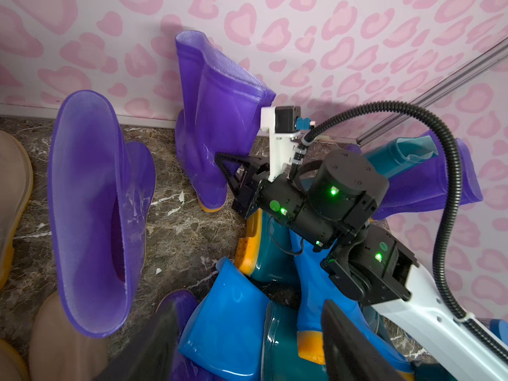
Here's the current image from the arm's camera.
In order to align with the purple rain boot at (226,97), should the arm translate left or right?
Going by the photo, left.
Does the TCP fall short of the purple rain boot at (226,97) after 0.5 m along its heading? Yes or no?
No.
